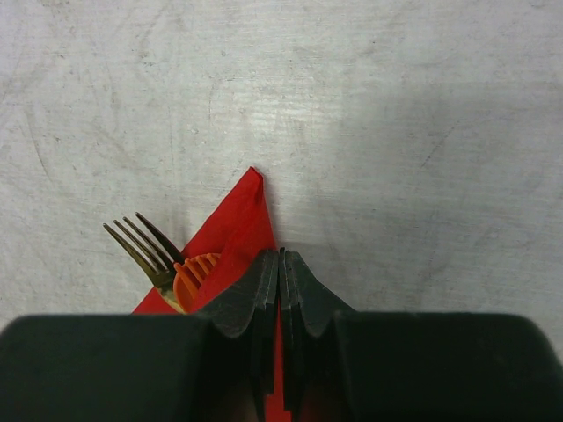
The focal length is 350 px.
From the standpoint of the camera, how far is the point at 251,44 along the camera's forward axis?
14.4 cm

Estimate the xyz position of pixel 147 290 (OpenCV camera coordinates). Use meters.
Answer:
(-0.069, 0.042, 0.179)

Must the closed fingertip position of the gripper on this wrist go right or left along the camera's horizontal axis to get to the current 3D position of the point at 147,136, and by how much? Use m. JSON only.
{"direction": "left", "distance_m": 0.059}

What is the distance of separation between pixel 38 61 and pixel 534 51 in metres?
0.214

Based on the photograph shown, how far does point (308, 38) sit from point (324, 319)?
0.370 feet

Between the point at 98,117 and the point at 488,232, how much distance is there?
0.182 metres

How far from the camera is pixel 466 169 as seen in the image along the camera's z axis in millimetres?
135

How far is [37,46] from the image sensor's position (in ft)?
0.541

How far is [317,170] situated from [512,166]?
7.5cm

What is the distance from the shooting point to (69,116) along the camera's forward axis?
169 mm

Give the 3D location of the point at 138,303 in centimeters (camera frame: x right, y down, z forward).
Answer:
(-7.5, 5.0, 18.2)

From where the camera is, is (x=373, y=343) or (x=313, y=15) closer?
(x=373, y=343)

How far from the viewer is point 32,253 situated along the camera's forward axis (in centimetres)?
19.1

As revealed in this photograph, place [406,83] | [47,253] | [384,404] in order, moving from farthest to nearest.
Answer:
[47,253] > [406,83] > [384,404]

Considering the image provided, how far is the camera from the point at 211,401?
0.042 metres

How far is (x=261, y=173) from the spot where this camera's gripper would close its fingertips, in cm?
3.5

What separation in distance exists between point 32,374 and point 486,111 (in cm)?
15.1

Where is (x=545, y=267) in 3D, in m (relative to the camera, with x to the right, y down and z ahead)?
(0.106, 0.023, 0.136)

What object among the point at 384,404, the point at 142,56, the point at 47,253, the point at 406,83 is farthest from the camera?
the point at 47,253

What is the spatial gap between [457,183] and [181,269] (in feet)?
0.405

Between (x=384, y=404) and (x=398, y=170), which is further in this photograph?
(x=398, y=170)

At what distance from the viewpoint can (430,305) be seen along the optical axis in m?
0.149

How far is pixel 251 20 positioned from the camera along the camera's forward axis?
5.58 inches

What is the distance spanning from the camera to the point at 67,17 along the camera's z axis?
159 mm

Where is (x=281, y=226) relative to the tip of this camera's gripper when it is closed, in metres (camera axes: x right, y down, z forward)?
(0.004, -0.011, 0.007)

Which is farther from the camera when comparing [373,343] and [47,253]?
[47,253]

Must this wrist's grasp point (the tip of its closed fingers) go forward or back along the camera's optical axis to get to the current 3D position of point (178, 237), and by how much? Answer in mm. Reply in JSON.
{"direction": "forward", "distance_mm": 20}
